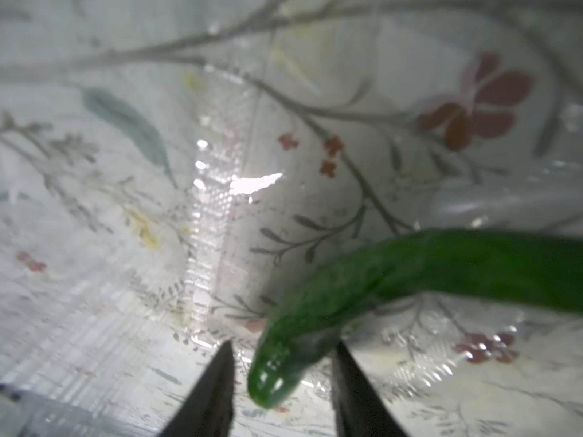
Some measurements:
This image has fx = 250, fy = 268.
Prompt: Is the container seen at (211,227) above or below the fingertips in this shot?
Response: In the shot, the container seen at (211,227) is above the fingertips.

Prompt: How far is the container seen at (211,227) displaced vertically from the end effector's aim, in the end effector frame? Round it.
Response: Moving 5 centimetres up aligns it.

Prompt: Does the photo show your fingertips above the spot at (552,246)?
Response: No.

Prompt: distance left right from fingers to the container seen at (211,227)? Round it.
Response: Something like 2 centimetres to the left.

